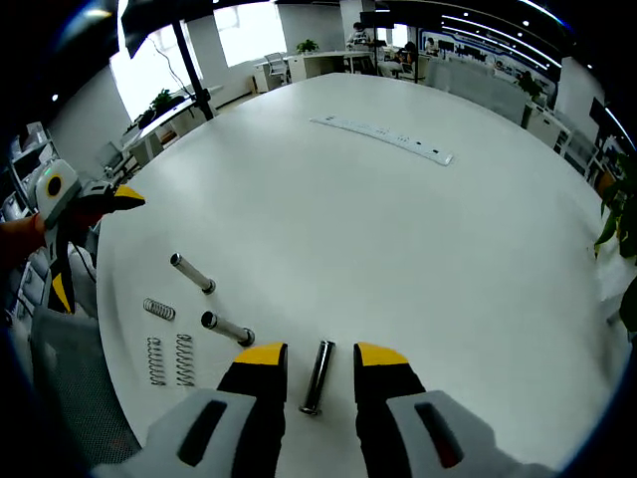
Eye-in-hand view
I need to know: is the spot at (462, 231) over 40 centimetres from the camera? Return a boolean.
Answer: false
I want the depth gap: how far behind the spot at (501, 243) is the spot at (254, 141)? Measure in cm.
Answer: 19.2 centimetres
How far is the spot at (213, 380) from where the picture was taken? Measure in cm.
Answer: 14.0 centimetres
what depth is the spot at (457, 395) at
Measure in cm.
Answer: 11.0 centimetres
The spot at (191, 200) — depth? Measure in cm.
Answer: 28.9 centimetres
For this image, determine the depth of the spot at (235, 248). Measure in cm.
Answer: 22.0 centimetres
